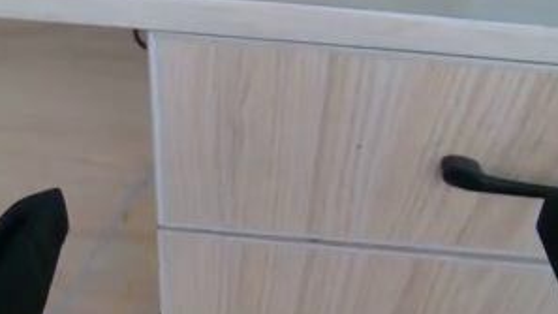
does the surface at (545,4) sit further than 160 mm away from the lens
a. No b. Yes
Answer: b
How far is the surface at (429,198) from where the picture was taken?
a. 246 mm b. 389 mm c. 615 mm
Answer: b
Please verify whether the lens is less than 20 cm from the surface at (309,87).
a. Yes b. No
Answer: b
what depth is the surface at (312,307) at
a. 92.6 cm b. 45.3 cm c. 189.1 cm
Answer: b
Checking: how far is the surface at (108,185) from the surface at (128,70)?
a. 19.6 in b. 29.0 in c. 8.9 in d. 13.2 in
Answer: c
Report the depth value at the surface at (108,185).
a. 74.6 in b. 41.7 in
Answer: b
